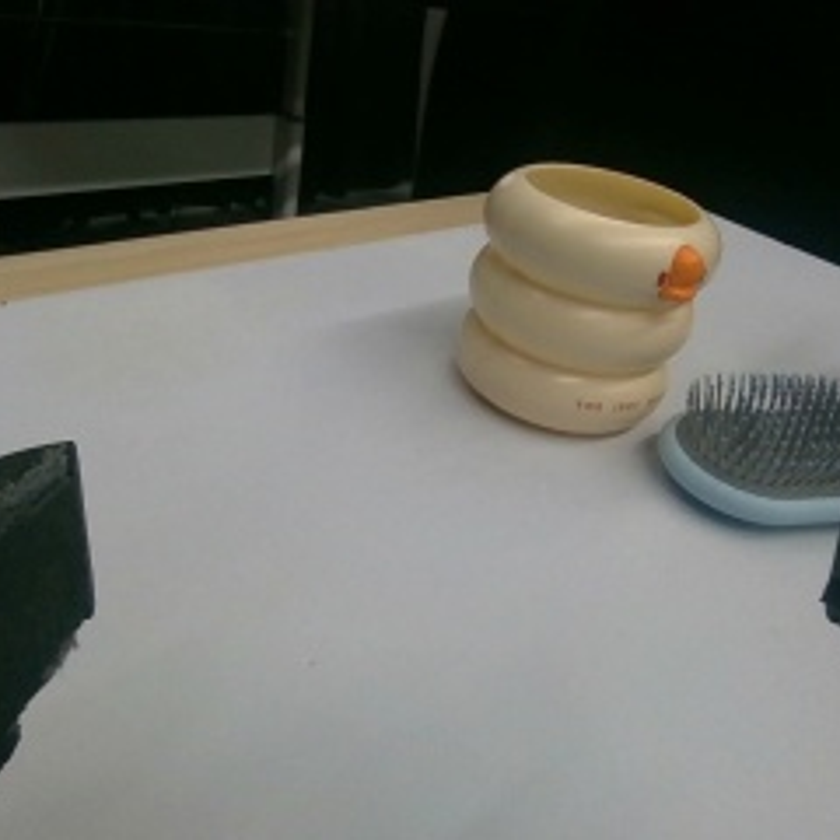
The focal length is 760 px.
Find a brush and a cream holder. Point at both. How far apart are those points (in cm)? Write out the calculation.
Brush: pixel (764, 439), depth ~ 32.8 cm
Cream holder: pixel (589, 271), depth ~ 29.9 cm
Offset in the image plane ~ 10.7 cm
Depth offset = 32.8 - 29.9 = 2.9 cm
Total distance = sqrt(offset in the image plane**2 + depth offset**2) = sqrt(10.7**2 + 2.9**2) = 11.1 cm
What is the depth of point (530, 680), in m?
0.232
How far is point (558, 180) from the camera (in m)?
0.361
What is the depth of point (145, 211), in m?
2.098
